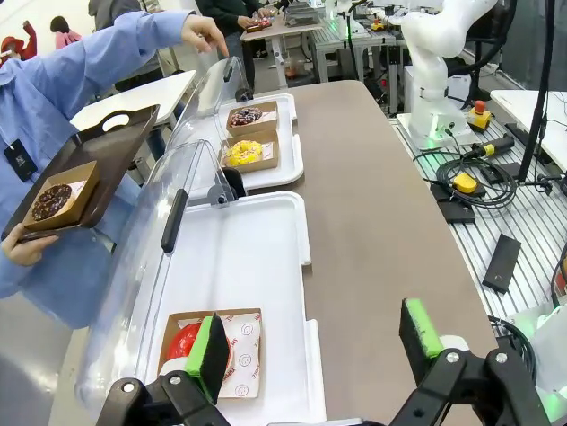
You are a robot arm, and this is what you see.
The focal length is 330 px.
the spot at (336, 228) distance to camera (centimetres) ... 56.9
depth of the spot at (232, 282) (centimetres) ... 51.2
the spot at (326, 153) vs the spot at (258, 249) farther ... spot at (326, 153)
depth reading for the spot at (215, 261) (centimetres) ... 55.1
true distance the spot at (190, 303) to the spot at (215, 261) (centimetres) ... 9.0
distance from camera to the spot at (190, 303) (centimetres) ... 49.4
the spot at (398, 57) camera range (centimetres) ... 216.8
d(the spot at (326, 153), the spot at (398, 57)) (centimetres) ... 192.5
